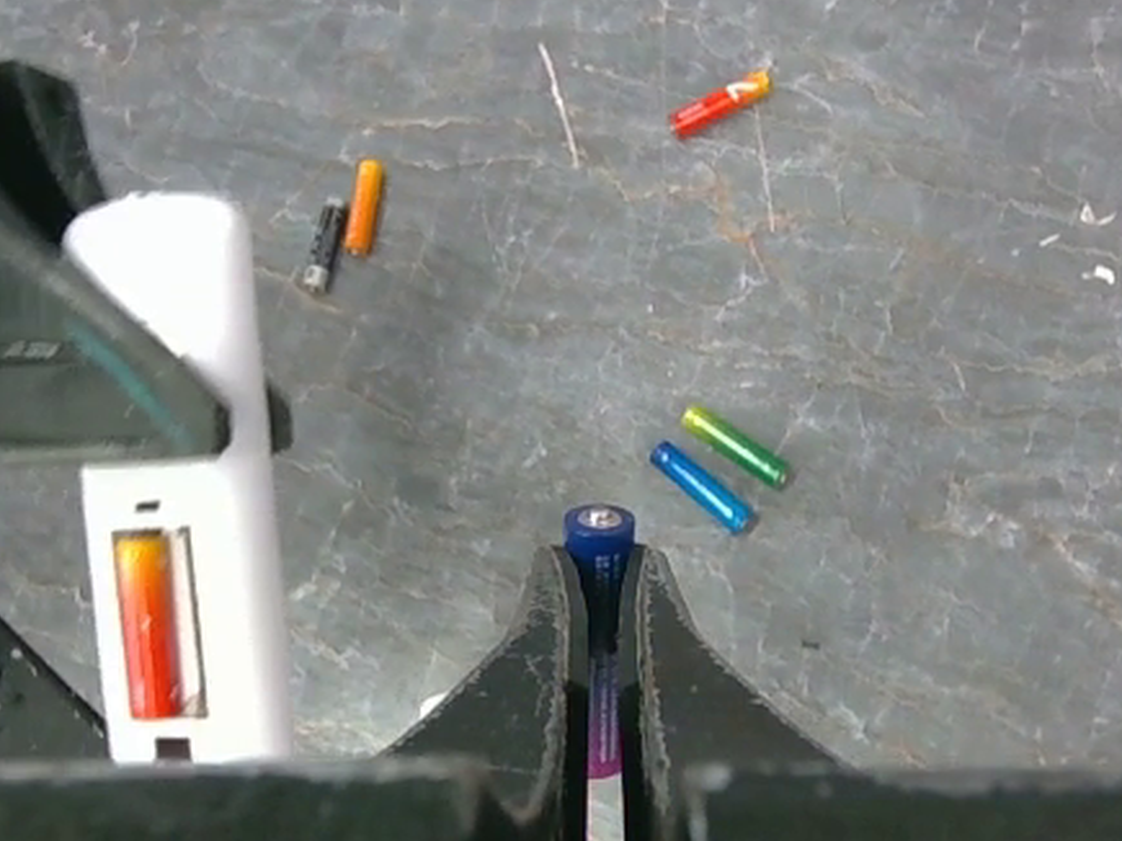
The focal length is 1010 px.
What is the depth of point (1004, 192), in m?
0.383
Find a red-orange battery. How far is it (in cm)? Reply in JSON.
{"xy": [741, 94], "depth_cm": 40.9}
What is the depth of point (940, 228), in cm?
38.3
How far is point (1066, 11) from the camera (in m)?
0.403
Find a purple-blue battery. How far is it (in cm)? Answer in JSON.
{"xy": [599, 532], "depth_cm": 14.1}
